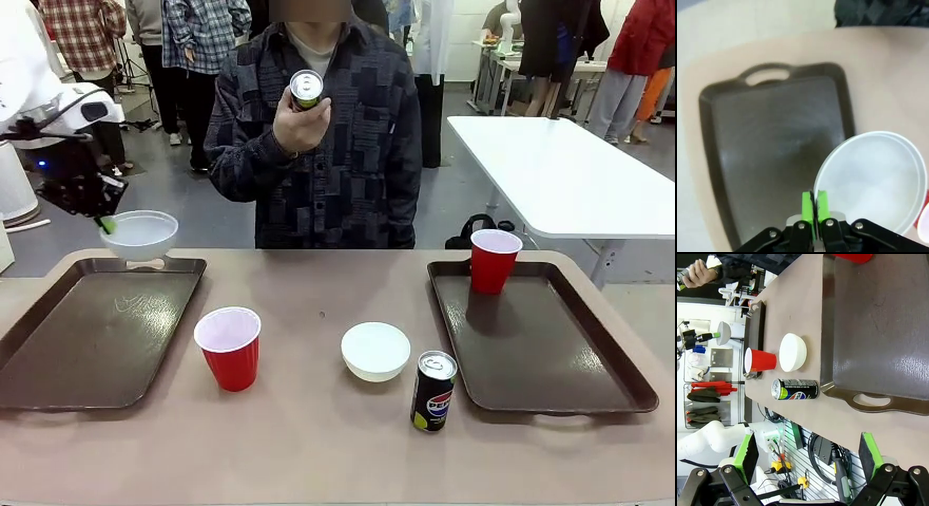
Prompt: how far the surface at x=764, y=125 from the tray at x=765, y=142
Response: around 0.030 m

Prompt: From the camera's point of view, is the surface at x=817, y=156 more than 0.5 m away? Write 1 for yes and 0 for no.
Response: 0

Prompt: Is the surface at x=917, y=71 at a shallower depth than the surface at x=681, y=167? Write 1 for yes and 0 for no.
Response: 1

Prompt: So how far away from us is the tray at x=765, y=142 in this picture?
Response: around 0.351 m

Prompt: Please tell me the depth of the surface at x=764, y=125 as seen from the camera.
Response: around 0.352 m

